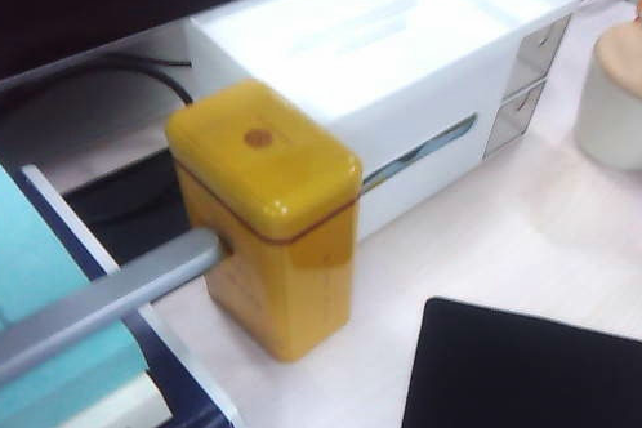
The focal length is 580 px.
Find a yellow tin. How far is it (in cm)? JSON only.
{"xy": [268, 178], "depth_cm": 25.9}
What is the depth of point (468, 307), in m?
0.396
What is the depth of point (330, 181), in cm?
26.6
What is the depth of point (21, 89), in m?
0.364
